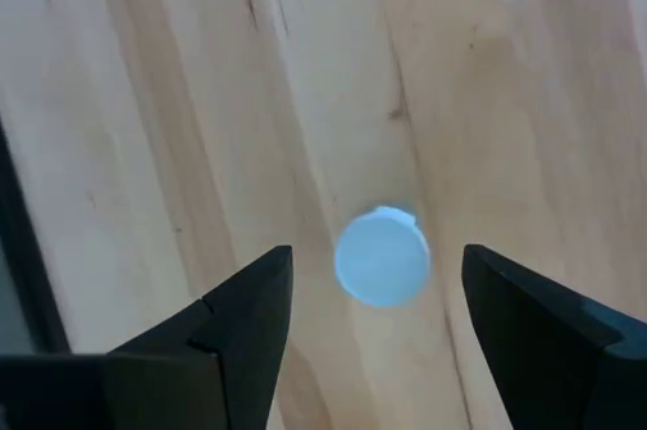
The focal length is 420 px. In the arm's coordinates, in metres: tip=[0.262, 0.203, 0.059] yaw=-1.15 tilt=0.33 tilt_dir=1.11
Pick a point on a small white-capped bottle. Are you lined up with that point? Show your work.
Small white-capped bottle: at (381, 256)
Going straight down, the gripper lands at: (392, 262)
Gap right in the image ≈ -0.003 m
Gap up in the image ≈ 0.001 m
Image right, in the arm's axes = (cos(yaw), sin(yaw)) = (cos(-1.15), sin(-1.15)) = (0.408, -0.913)
Image up, in the arm's axes = (-sin(yaw), cos(yaw)) = (0.913, 0.408)
Move = gap right · image right + gap up · image up = -0.003 · (0.408, -0.913) + 0.001 · (0.913, 0.408) = (0.000, 0.003) m
New position = tip + move = (0.262, 0.203) + (0.000, 0.003) = (0.262, 0.206) m
Distance to move = √(0.000² + 0.003²) = 0.003 m
Lined up (within 0.02 m)? 0.003 < 0.02, so yes
